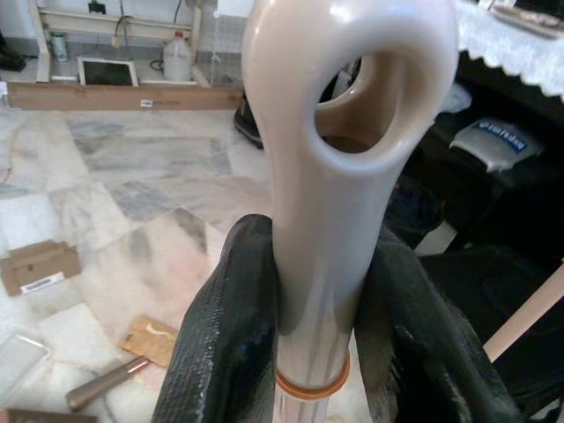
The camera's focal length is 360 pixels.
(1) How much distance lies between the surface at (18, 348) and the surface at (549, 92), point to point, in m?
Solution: 1.428 m.
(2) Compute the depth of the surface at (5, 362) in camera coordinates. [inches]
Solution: 30.0 in.
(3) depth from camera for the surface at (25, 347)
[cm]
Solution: 79.3 cm.
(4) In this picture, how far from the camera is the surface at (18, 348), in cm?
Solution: 78.8 cm.
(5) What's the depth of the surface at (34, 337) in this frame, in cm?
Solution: 81.2 cm.
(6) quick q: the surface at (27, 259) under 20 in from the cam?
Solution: No.
